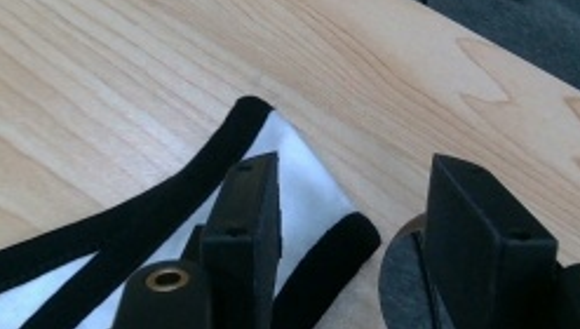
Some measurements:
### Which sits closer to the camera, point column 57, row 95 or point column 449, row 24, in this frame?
point column 57, row 95

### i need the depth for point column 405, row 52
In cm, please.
16.7 centimeters

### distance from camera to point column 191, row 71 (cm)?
15.5 centimeters

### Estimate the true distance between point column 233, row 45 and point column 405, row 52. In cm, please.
5.6 centimeters

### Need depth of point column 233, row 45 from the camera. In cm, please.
16.1 centimeters

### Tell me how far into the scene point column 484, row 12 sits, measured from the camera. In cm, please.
118.7 centimeters

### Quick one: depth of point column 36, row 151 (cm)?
13.8 centimeters

